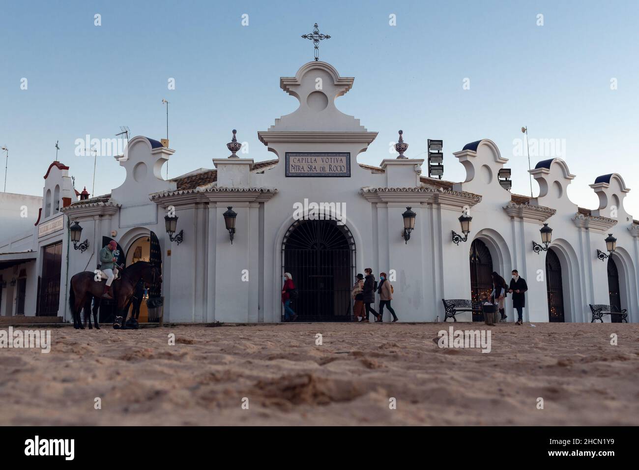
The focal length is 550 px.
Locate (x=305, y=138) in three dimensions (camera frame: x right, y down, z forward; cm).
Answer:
(-40, -285, 1622)

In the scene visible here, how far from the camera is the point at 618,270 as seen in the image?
77.2ft

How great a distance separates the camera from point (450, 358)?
17.9ft

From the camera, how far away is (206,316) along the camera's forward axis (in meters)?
15.6

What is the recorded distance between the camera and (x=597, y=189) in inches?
917

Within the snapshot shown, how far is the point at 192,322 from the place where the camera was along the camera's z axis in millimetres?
15406

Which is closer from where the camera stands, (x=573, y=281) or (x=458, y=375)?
(x=458, y=375)

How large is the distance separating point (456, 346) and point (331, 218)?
9252mm

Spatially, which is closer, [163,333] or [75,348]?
[75,348]

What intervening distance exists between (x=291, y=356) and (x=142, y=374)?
1691mm

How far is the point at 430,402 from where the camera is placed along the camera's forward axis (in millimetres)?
3352

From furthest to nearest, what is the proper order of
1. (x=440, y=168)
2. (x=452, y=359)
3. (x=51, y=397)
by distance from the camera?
(x=440, y=168), (x=452, y=359), (x=51, y=397)

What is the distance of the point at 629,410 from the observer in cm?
316

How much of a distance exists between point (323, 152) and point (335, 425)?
14.0 metres

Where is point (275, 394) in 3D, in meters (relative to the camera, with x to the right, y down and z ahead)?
(-0.28, 1.01, 3.48)

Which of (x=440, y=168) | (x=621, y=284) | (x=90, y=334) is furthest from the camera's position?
(x=621, y=284)

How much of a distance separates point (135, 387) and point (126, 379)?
400 millimetres

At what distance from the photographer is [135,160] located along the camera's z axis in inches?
715

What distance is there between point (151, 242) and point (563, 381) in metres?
14.3

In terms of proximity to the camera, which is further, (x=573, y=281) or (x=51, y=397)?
(x=573, y=281)

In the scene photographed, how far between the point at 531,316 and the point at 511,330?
23.0 ft

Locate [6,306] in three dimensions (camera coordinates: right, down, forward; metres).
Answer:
(-15.93, 3.62, 27.84)

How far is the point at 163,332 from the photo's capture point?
36.4 feet
